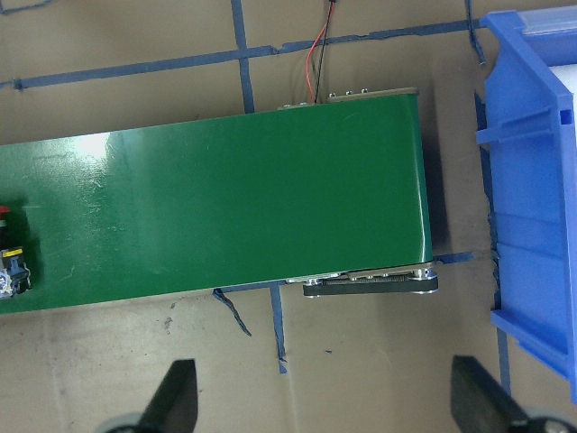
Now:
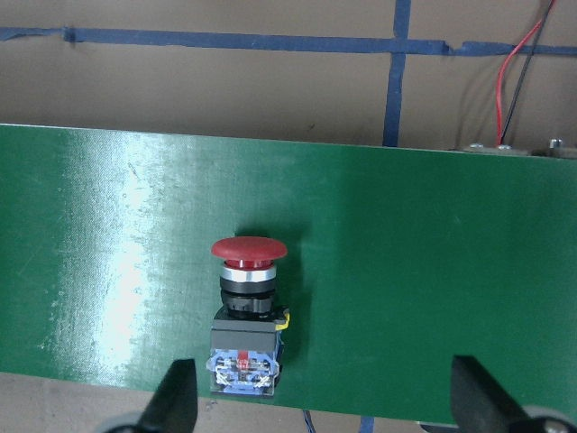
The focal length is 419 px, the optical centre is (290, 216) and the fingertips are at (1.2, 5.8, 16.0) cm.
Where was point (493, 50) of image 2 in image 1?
[302, 46]
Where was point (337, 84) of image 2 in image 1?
[208, 85]
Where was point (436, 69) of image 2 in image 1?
[269, 64]
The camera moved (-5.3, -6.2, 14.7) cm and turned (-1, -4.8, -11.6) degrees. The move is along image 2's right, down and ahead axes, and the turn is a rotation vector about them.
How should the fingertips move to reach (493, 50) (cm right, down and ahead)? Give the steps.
In image 1: (302, 46)
Lens distortion: small
Corrected for the turn = (302, 46) rotated by (1, 4.8, 11.6) degrees = (373, 45)
Shift in x = 373 - 493 = -120 px
Pixels from centre = 373 - 290 = 83 px
Depth = (focal length * move right - pixels from centre * move ahead) / shift = (419 * (-5.3) - 83 * 14.7) / (-120) = (-2220.7 - 1220.1) / (-120) = -3440.8 / (-120) = 28.7 cm
Right of the camera = (x - centre x) * depth / focal length = (493 - 290) * 28.7 / 419 = 13.9 cm
Down from the camera = (y - centre y) * depth / focal length = (50 - 216) * 28.7 / 419 = -11.4 cm
Offset = (right, down, depth) - fingertips = (13.9, -11.4, 28.7) - (1.2, 5.8, 16.0) = (12.7, -17.2, 12.7) cm
If I closed now, would that point be between the fingertips? no
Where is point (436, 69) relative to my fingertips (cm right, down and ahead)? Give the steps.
In image 1: (269, 64)
Lens distortion: small
Corrected for the turn = (269, 64) rotated by (1, 4.8, 11.6) degrees = (336, 58)
Shift in x = 336 - 436 = -100 px
Pixels from centre = 336 - 290 = 46 px
Depth = (focal length * move right - pixels from centre * move ahead) / shift = (419 * (-5.3) - 46 * 14.7) / (-100) = (-2220.7 - 676.2) / (-100) = -2896.9 / (-100) = 29.0 cm
Right of the camera = (x - centre x) * depth / focal length = (436 - 290) * 29.0 / 419 = 10.1 cm
Down from the camera = (y - centre y) * depth / focal length = (69 - 216) * 29.0 / 419 = -10.2 cm
Offset = (right, down, depth) - fingertips = (10.1, -10.2, 29.0) - (1.2, 5.8, 16.0) = (8.9, -16.0, 13.0) cm
If I closed now, would that point be between the fingertips? no
